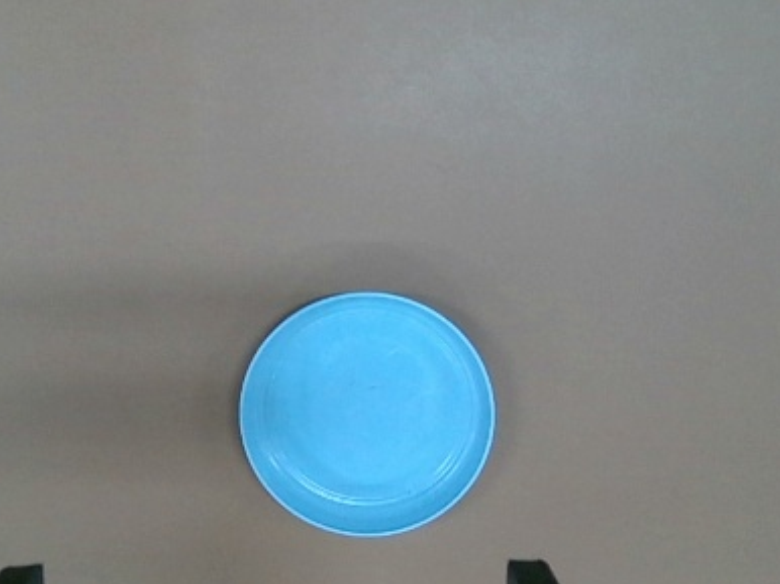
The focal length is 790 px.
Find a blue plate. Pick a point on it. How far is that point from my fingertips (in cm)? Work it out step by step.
Where the fingertips would meet: pixel (276, 576), depth ≈ 16.4 cm
Blue plate: pixel (366, 415), depth ≈ 62.8 cm
Forward = object depth - fingertip depth = 62.8 - 16.4 = 46.4 cm
Right of the fingertips ≈ 4.2 cm
Down from the fingertips ≈ 3.9 cm
Straight-line distance = √(forward² + right² + down²) = √(46.4² + 4.2² + 3.9²) = 46.8 cm
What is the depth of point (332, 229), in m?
0.608
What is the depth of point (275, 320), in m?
0.622
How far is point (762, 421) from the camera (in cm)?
61.8
